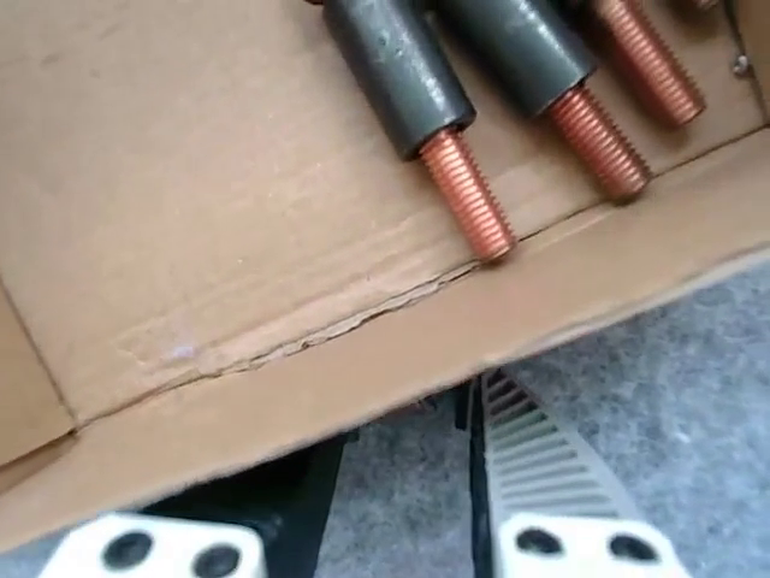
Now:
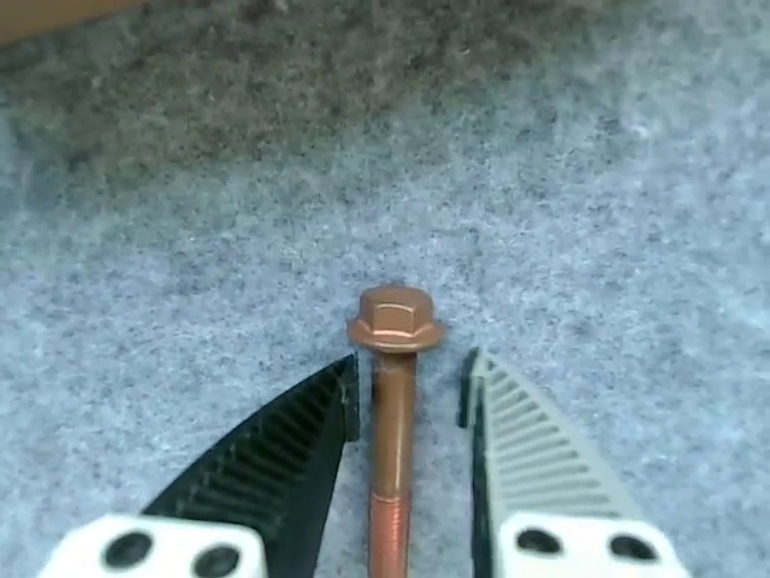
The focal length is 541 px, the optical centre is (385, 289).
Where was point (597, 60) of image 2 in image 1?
[628, 377]
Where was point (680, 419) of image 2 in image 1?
out of view
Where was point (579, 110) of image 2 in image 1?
[618, 420]
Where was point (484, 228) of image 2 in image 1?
hidden
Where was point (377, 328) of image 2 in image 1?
out of view
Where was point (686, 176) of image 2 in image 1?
[733, 470]
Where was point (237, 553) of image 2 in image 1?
on the gripper
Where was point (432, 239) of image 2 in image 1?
hidden
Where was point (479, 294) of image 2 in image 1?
out of view
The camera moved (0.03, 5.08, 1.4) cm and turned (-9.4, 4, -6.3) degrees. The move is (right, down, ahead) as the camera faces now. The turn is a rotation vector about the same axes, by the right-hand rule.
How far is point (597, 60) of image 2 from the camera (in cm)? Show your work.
In image 1: (628, 377)
Lens distortion: small
Corrected for the turn = (628, 377) rotated by (9.4, -4, 6.3) degrees = (575, 309)
Shift in y = 309 - 60 = 249 px
Pixels from centre = 309 - 289 = 20 px
Depth = (focal length × move down - pixels from centre × move ahead) / shift = (541 × 5.08 - 20 × 1.4) / 249 = (2748.28 - 28) / 249 = 2720.28 / 249 = 10.9 cm
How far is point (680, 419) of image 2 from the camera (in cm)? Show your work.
In image 1: out of view, so can't triangulate
Estimated depth ≈ 12.7 cm
